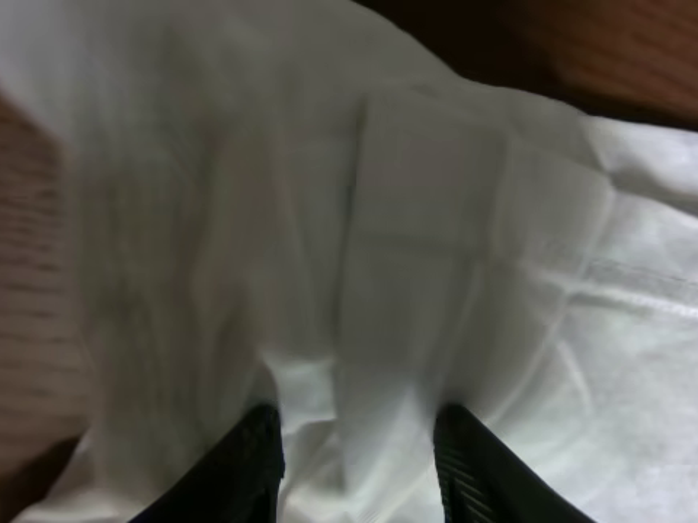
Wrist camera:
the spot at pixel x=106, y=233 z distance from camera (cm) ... 9
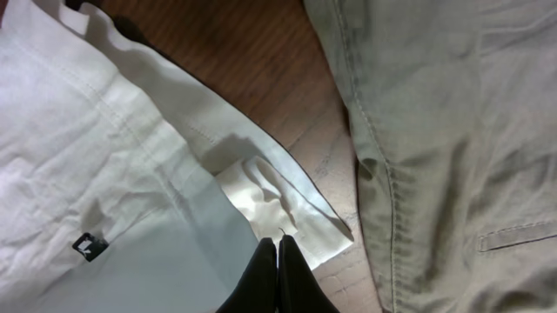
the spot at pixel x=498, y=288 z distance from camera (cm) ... 18
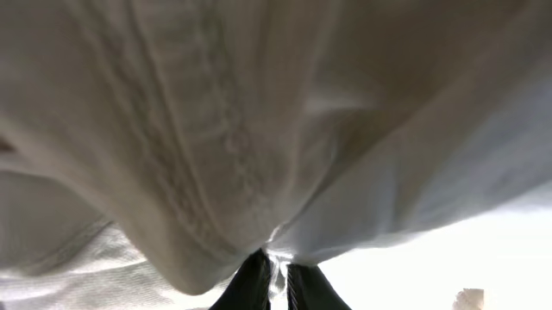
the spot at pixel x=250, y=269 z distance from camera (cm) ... 7
